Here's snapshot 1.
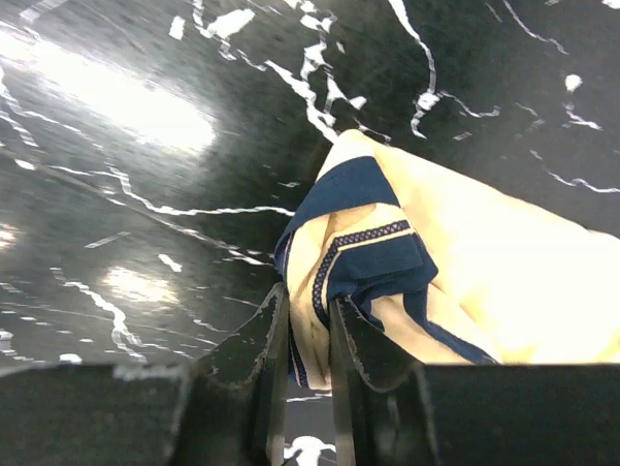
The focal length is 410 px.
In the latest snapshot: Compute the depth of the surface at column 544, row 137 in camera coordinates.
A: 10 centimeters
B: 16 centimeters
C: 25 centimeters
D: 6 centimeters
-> B
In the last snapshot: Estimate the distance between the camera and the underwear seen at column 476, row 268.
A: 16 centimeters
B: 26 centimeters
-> A
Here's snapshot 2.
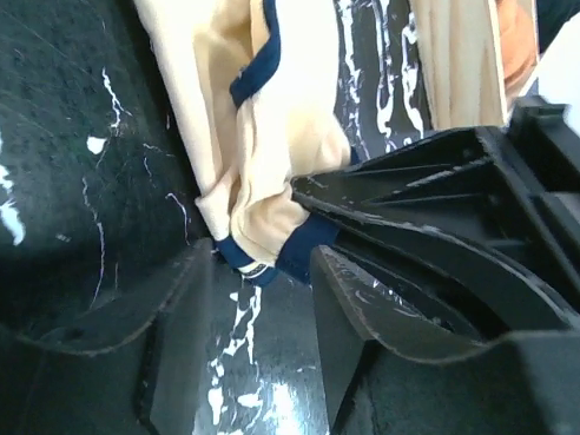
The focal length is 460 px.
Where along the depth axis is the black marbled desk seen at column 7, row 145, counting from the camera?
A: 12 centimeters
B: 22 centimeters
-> A
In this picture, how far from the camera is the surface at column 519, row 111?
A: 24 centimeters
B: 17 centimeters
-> B
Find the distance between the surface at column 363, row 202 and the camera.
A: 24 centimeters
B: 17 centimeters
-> B
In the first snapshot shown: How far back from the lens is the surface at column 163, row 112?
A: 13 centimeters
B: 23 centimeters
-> A
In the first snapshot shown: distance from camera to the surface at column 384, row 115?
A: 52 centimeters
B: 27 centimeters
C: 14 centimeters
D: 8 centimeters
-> C
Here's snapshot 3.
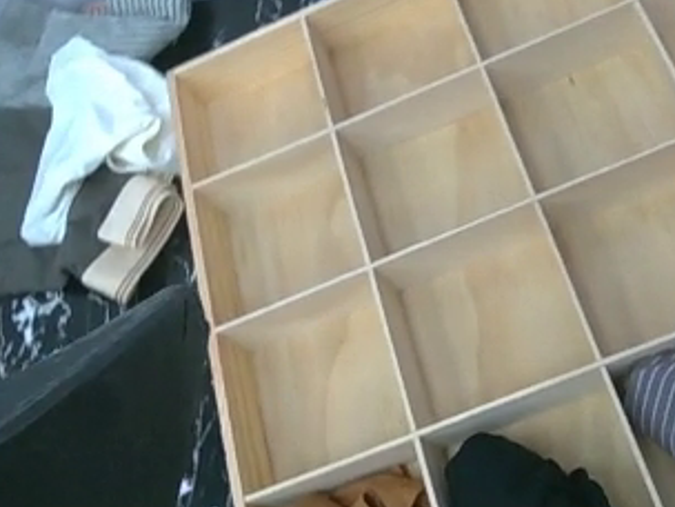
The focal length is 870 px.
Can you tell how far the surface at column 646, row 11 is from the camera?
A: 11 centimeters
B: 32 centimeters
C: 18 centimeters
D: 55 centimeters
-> D
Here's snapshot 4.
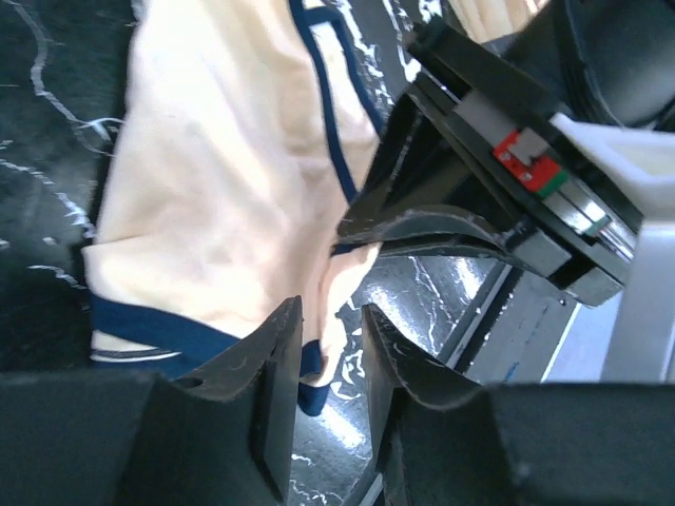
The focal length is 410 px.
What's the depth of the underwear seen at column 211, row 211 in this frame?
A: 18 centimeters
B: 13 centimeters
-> A
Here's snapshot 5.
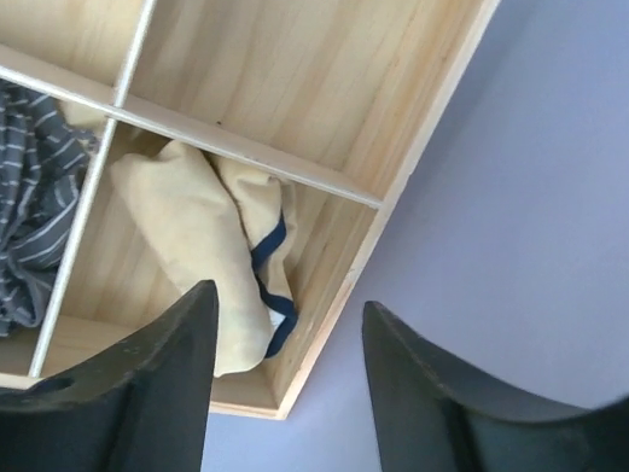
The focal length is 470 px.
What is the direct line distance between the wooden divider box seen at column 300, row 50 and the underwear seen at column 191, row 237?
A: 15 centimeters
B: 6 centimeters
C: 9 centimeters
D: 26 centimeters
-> C
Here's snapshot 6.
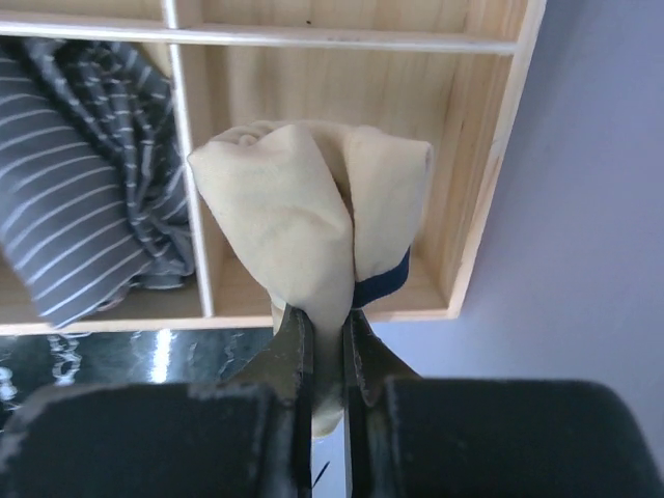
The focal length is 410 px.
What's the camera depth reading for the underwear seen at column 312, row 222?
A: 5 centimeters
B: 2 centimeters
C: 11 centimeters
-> C
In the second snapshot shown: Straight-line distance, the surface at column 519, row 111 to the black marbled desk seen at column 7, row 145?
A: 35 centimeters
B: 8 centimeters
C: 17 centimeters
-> C
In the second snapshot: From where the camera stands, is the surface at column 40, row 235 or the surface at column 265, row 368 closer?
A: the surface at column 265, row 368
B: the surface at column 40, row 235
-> B
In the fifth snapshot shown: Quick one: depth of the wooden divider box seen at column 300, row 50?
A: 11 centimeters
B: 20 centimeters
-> B
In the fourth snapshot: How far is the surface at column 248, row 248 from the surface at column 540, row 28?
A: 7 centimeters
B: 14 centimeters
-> B
